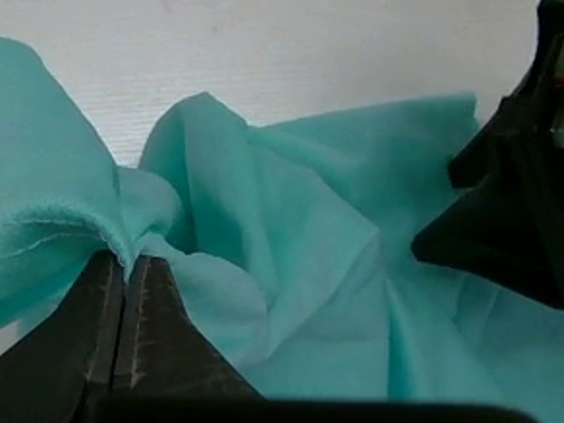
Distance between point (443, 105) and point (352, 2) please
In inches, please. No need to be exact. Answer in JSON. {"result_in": 3}
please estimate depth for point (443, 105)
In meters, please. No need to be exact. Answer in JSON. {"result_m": 0.43}
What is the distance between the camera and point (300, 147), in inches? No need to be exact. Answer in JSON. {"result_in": 16}
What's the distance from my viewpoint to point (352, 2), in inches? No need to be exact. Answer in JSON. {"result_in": 17}
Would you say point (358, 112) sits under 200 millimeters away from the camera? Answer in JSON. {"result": false}
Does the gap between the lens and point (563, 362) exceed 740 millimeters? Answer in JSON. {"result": false}
